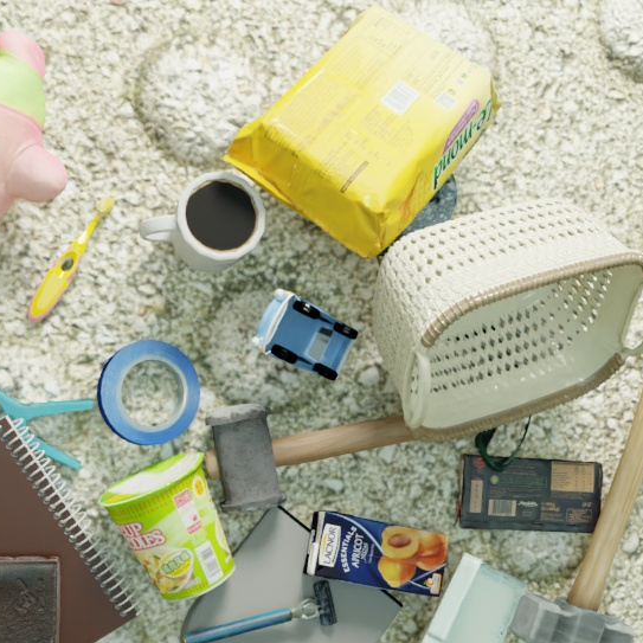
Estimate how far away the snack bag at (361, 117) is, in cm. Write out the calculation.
Opposite edges: (430, 35), (297, 212)
Real size: about 19.5 cm
Size in the image = sqrt((430 - 297)^2 + (212 - 35)^2) = 221 px
Focal length: about 1090 px
Distance = focal length * real size / size in the image = 1090 * 19.5 / 221 = 96.2 cm
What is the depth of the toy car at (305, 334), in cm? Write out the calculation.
Opposite edges: (262, 315), (345, 356)
Real size: about 8.2 cm
Size in the image = sqrt((345 - 262)^2 + (356 - 315)^2) = 93 px
Distance = focal length * real size / size in the image = 1090 * 8.2 / 93 = 96.1 cm
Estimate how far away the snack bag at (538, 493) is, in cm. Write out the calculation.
Opposite edges: (459, 490), (600, 499)
Real size: about 14.1 cm
Size in the image = sqrt((600 - 459)^2 + (499 - 490)^2) = 141 px
Distance = focal length * real size / size in the image = 1090 * 14.1 / 141 = 109.0 cm
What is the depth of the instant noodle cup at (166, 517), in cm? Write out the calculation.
Opposite edges: (146, 467), (207, 591)
Real size: about 12.2 cm
Size in the image = sqrt((207 - 146)^2 + (591 - 467)^2) = 138 px
Distance = focal length * real size / size in the image = 1090 * 12.2 / 138 = 96.4 cm
